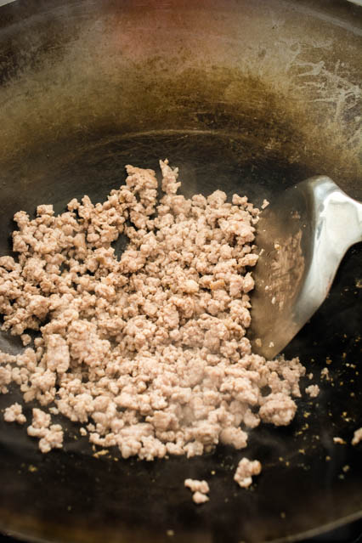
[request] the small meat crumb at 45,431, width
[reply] It's about 1.5 cm across.
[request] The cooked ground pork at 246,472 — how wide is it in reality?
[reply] roughly 1.1 cm
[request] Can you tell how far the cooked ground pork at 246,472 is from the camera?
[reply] It's roughly 35.8 cm from the lens.
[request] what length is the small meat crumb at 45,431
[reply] About 2.2 cm, I think.
